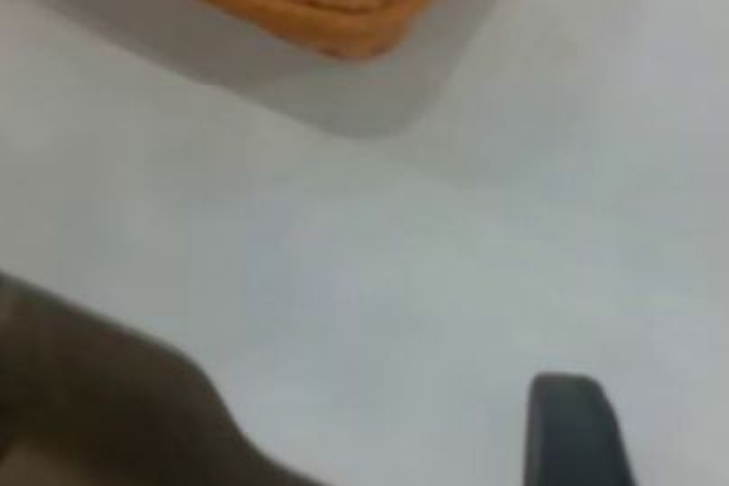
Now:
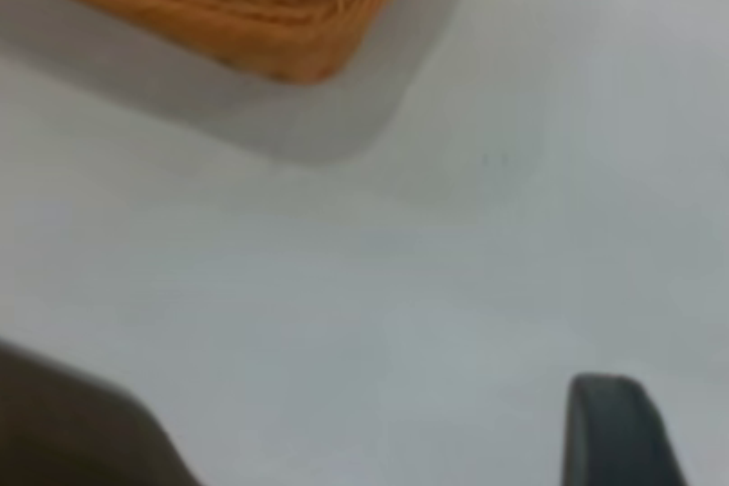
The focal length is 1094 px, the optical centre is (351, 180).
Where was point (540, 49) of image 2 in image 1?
[589, 31]
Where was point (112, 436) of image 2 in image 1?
[156, 367]
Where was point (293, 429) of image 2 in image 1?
[337, 393]
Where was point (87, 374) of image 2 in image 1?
[145, 334]
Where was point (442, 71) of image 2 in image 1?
[492, 50]
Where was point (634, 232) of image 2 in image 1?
[673, 216]
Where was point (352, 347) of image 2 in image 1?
[396, 318]
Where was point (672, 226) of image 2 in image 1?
[711, 212]
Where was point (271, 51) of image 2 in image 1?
[328, 36]
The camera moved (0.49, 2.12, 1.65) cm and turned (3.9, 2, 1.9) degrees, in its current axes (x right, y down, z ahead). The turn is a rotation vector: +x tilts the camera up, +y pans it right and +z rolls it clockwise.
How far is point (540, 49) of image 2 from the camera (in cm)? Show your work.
Match in image 1: (589, 31)
Lens distortion: small
Without the rotation = (589, 31) rotated by (-3.9, -2, -1.9) degrees = (544, 100)
Shift in y = 100 − 49 = 51 px
Pixels from centre = 100 − 180 = -80 px
Depth = (focal length × move down − pixels from centre × move ahead) ÷ shift = (1094 × 2.12 − (-80) × 1.65) ÷ 51 = (2319.28 − (-132)) ÷ 51 = 2451.28 ÷ 51 = 48.1 cm
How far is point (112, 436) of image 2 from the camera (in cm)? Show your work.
Match in image 1: (156, 367)
Lens distortion: small
Without the rotation = (156, 367) rotated by (-3.9, -2, -1.9) degrees = (121, 453)
Shift in y = 453 − 436 = 17 px
Pixels from centre = 453 − 180 = 273 px
Depth = (focal length × move down − pixels from centre × move ahead) ÷ shift = (1094 × 2.12 − 273 × 1.65) ÷ 17 = (2319.28 − 450.45) ÷ 17 = 1868.83 ÷ 17 = 109.9 cm
